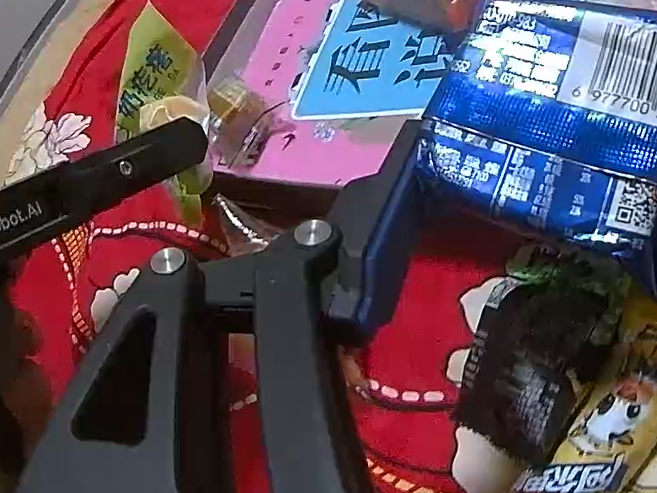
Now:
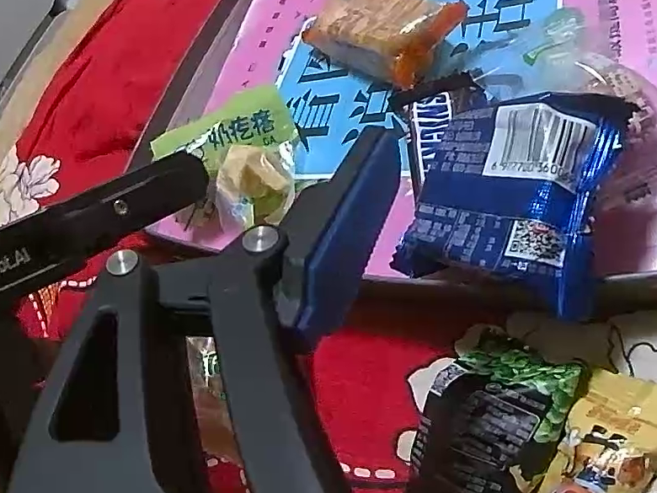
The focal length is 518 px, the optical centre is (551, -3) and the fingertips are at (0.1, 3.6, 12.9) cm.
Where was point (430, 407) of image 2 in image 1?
[485, 320]
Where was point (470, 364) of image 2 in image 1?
[524, 277]
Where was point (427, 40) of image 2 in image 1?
out of view
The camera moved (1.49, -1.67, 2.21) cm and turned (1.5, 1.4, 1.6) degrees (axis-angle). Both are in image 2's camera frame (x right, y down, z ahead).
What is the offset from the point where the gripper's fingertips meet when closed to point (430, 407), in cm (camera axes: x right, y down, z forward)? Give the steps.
Match in image 1: (485, 320)
Lens distortion: too large to triangulate
Estimated depth ≈ 11.5 cm
Right of the camera ≈ -3.6 cm
Down from the camera ≈ 12.1 cm
From the fingertips = (right, down, depth) − fingertips = (-3.6, 12.1, 11.5) − (0.1, 3.6, 12.9) = (-3.7, 8.5, -1.4) cm
Between the fingers? no
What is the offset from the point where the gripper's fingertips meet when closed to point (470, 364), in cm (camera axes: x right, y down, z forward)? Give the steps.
Match in image 1: (524, 277)
Lens distortion: too large to triangulate
Estimated depth ≈ 13.0 cm
Right of the camera ≈ -2.5 cm
Down from the camera ≈ 11.4 cm
From the fingertips = (right, down, depth) − fingertips = (-2.5, 11.4, 13.0) − (0.1, 3.6, 12.9) = (-2.6, 7.8, 0.1) cm
Between the fingers? no
